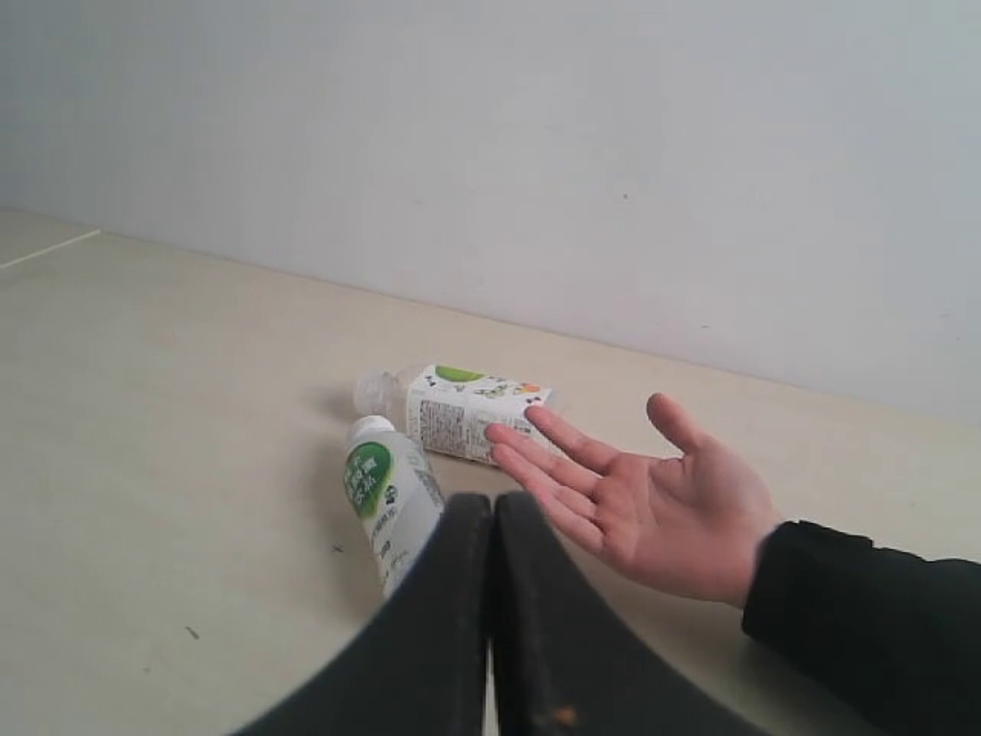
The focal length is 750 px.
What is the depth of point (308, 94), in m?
0.86
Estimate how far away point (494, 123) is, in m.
0.78
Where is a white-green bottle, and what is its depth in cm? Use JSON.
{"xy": [390, 483], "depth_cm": 51.8}
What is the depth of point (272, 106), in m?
0.89
